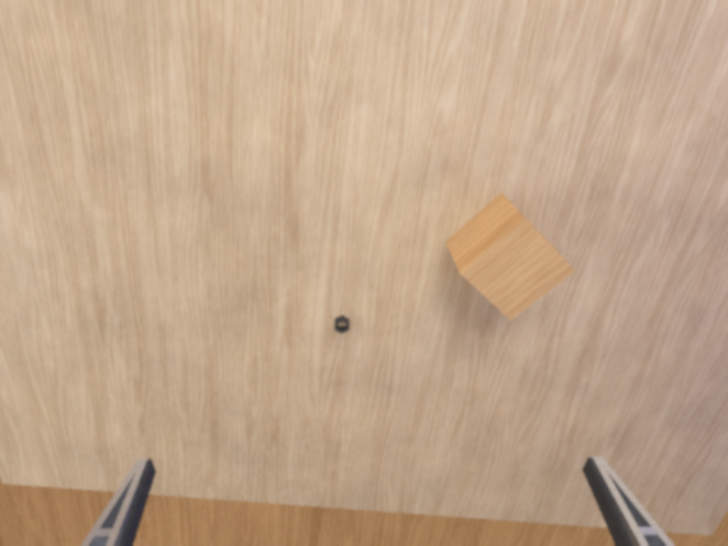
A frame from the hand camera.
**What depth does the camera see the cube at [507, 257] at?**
approximately 35.4 centimetres

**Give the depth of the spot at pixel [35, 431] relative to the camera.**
approximately 48.1 centimetres

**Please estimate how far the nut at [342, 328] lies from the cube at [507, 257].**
approximately 15.3 centimetres

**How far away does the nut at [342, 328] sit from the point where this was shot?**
approximately 43.7 centimetres

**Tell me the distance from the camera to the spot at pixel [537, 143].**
approximately 37.6 centimetres

